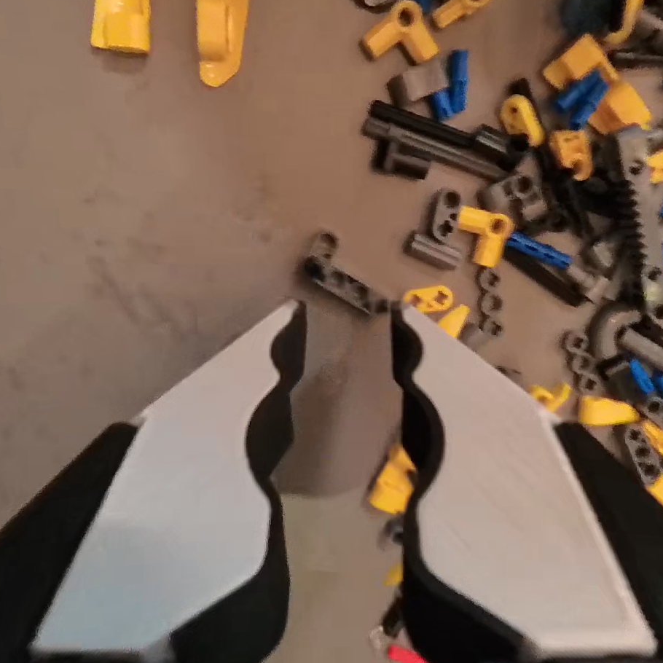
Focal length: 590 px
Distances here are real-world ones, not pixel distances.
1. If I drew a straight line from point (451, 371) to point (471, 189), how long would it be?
9.1 cm
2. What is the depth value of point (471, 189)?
18.0 cm
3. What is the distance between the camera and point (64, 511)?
8.0 cm
